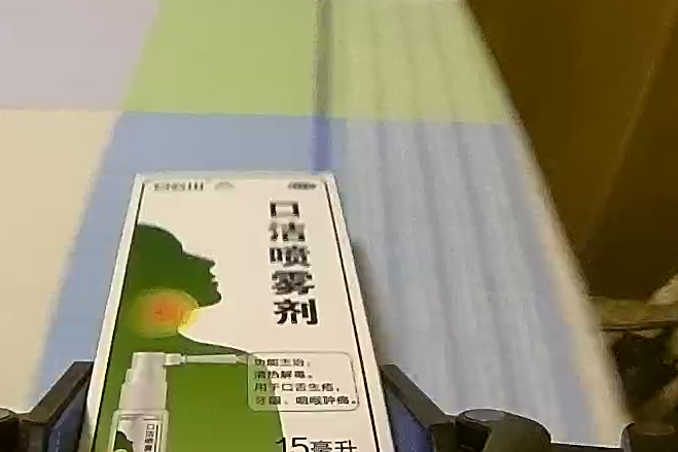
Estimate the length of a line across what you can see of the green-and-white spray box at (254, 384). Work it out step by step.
Real size ≈ 4.9 cm
Endpoints: (91, 384), (380, 384)
Apparent size = 380 - 91 = 289 px
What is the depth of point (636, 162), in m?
0.672
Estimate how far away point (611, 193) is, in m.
0.698
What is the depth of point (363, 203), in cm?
25.1
